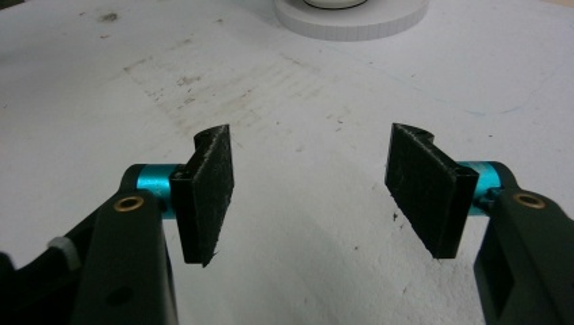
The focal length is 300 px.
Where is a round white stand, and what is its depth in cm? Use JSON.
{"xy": [379, 18], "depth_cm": 27.9}
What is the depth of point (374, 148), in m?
0.19
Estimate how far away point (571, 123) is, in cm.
18.9
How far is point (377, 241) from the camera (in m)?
0.15
